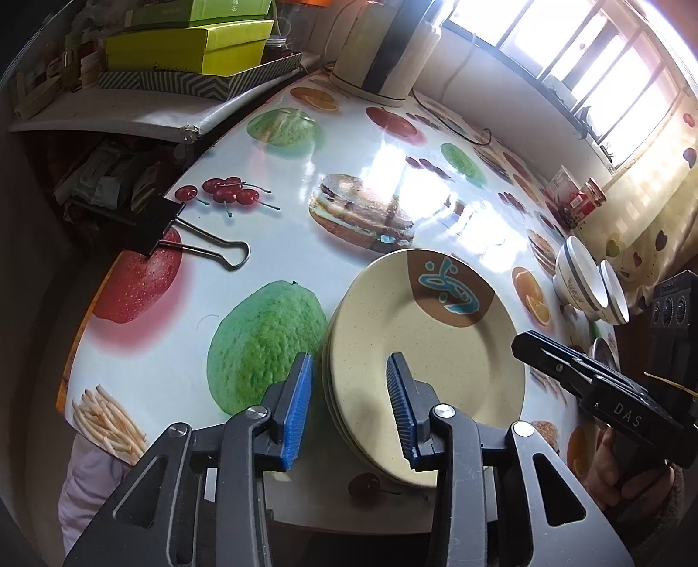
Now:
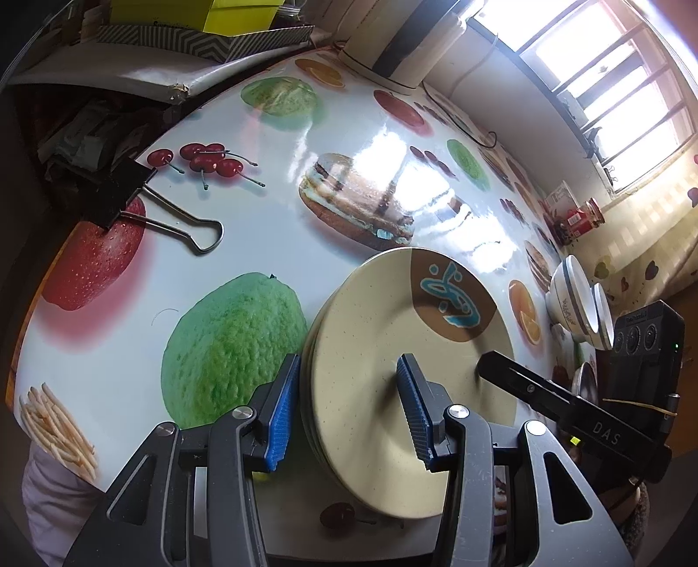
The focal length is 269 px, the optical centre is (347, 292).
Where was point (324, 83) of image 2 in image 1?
[319, 108]
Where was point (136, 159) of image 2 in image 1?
[165, 196]
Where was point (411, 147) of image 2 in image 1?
[406, 157]
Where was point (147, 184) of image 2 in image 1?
[179, 216]
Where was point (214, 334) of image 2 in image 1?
[250, 332]
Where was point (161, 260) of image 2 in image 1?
[200, 277]
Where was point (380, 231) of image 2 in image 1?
[383, 237]
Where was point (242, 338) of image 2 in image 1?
[273, 334]
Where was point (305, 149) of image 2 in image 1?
[311, 173]
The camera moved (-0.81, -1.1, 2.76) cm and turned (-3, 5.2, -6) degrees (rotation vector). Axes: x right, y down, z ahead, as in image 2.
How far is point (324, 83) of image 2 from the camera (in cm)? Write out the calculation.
Match in image 1: (319, 108)
Lens distortion: too large to triangulate
Estimated depth ≈ 24.4 cm
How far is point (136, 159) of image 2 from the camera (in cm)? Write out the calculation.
Match in image 1: (165, 196)
Lens distortion: too large to triangulate
Estimated depth ≈ 12.0 cm
